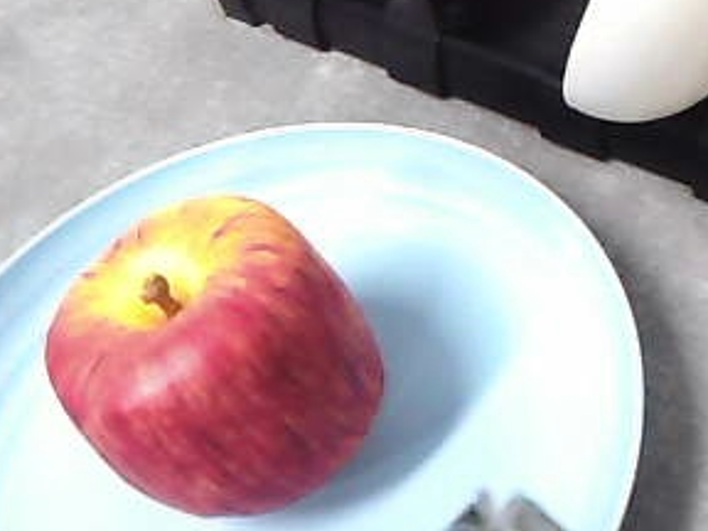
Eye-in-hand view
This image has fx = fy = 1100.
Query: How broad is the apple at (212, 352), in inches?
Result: 2.5 inches
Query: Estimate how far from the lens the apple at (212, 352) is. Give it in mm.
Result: 231 millimetres
